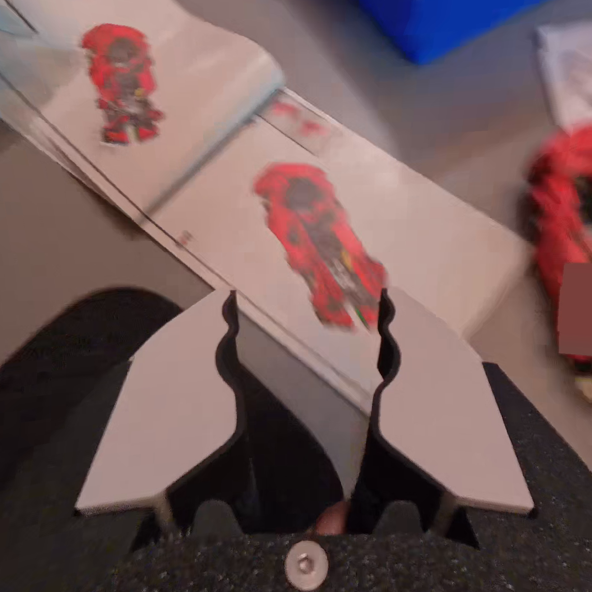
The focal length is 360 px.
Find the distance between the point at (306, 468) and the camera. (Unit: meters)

0.159 m

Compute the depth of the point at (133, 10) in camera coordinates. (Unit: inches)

10.6 in

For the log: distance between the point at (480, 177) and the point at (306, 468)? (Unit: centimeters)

18.5 cm

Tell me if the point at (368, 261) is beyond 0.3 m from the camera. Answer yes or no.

No

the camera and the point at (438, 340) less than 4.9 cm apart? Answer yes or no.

No

